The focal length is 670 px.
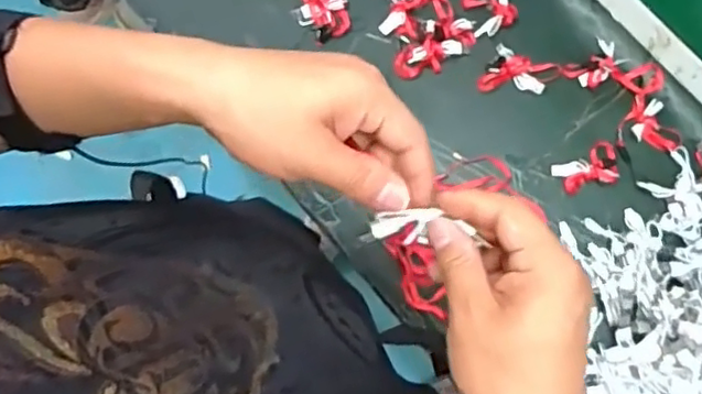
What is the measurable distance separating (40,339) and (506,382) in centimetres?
19.4

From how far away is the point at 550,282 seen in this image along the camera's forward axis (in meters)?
0.318

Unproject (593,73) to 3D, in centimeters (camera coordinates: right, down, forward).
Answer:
(27.3, -13.9, 70.7)

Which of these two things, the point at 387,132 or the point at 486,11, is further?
the point at 486,11

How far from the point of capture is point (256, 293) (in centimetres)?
40.1

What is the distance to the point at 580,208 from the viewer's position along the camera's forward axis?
70.4cm

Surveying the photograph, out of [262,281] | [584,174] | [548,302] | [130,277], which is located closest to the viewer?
[548,302]

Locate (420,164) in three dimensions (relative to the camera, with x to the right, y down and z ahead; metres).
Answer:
(0.041, -0.019, 0.378)

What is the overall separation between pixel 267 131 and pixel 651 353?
1.505ft

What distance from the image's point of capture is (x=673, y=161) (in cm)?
67.9

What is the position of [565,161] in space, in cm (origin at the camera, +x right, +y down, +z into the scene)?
(24.0, -3.9, 71.1)

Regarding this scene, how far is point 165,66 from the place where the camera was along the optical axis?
0.358 meters

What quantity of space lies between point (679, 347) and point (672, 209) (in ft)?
0.498

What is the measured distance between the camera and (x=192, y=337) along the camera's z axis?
0.339 m

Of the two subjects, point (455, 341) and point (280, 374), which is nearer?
point (455, 341)

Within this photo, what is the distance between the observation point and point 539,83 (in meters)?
0.724

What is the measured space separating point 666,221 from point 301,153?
18.96 inches

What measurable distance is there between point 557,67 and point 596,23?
72 millimetres

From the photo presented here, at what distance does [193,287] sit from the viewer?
14.60 inches

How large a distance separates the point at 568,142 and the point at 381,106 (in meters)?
0.421

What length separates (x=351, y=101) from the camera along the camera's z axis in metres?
0.354

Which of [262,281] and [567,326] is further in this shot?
[262,281]

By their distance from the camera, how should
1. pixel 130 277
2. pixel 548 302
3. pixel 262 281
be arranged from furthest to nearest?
1. pixel 262 281
2. pixel 130 277
3. pixel 548 302
